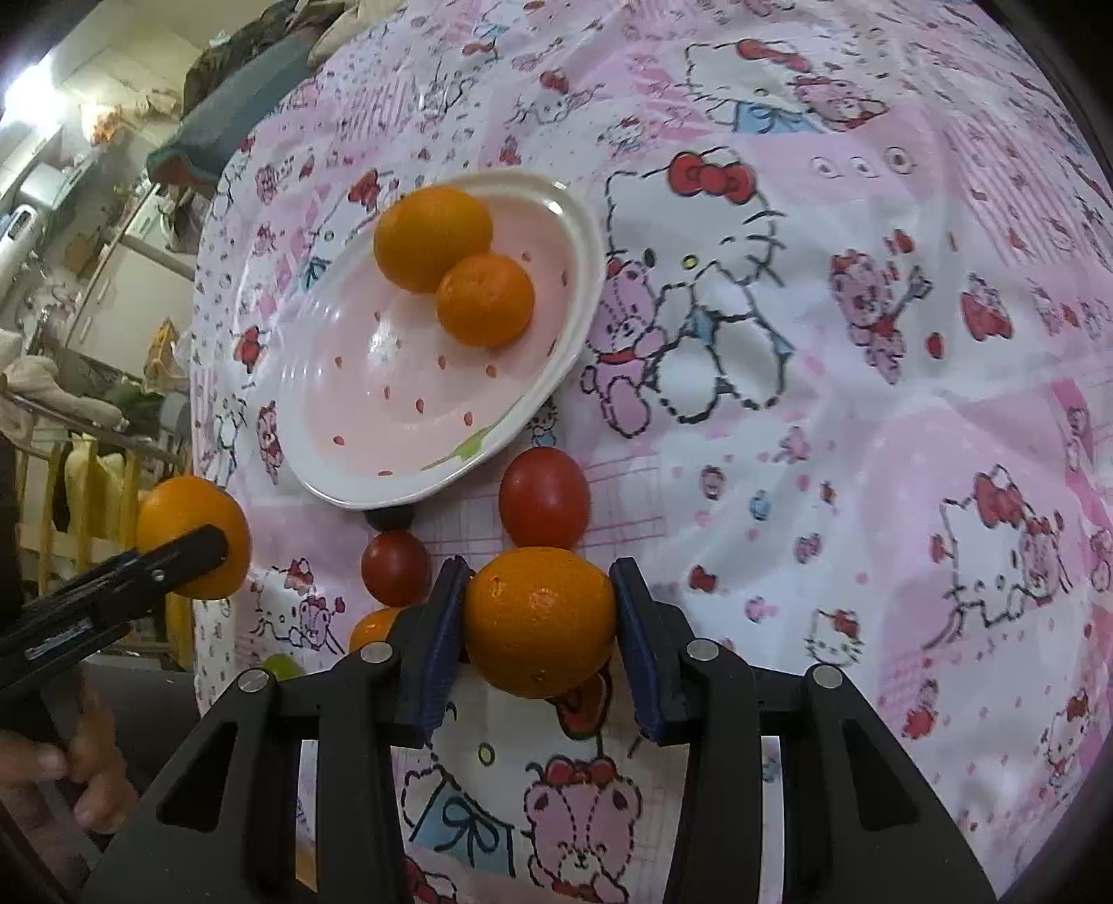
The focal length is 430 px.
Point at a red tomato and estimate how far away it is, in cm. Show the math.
Position in the image: (542, 491)
Endpoints: (499, 495), (589, 499)
Apparent span = sqrt((589 - 499)**2 + (499 - 495)**2) = 90 px
Actual span ~ 3.0 cm
Depth = focal length * actual span / apparent span = 430 * 3.0 / 90 = 14.3 cm
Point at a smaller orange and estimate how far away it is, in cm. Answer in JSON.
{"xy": [485, 300], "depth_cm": 17.1}
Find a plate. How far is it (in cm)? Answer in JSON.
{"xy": [388, 409], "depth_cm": 21.4}
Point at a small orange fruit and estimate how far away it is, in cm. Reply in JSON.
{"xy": [539, 610], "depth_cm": 9.7}
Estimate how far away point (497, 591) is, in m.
0.10
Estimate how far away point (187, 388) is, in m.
1.46
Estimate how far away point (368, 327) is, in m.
0.24
